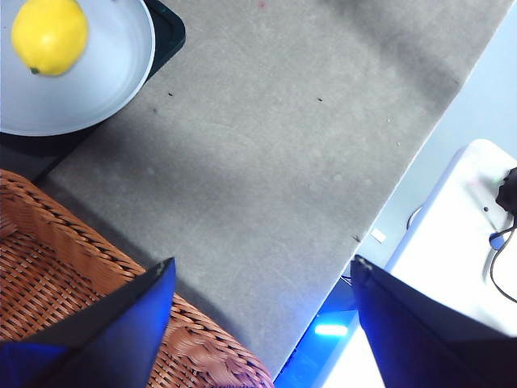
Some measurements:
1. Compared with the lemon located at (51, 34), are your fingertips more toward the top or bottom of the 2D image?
Bottom.
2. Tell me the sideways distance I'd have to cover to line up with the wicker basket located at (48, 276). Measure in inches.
left: 7.3
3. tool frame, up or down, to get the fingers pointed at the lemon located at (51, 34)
up
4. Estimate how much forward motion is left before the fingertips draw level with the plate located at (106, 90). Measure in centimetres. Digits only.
27.0
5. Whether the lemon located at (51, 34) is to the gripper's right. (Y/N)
N.
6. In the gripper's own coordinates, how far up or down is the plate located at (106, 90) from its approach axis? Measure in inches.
up: 1.6
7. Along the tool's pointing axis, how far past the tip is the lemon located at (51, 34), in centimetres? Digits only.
24.2
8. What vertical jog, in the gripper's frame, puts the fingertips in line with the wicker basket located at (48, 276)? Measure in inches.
down: 4.1
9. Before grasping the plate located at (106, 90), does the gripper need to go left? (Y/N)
Y.
